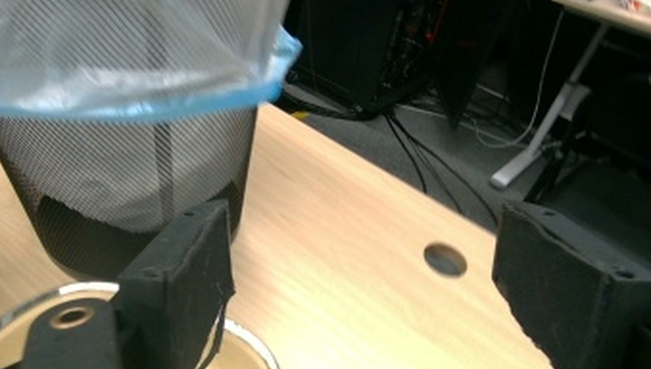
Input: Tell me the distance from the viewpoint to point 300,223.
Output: The depth of point 300,223 is 45.9 cm.
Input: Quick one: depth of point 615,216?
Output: Point 615,216 has a depth from the camera of 95.0 cm.
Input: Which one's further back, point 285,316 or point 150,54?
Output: As for point 285,316 and point 150,54, the farther away is point 285,316.
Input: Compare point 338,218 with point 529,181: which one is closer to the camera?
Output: When point 338,218 and point 529,181 are compared by distance to the camera, the closer is point 338,218.
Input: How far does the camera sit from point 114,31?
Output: The scene depth at point 114,31 is 21.6 cm.
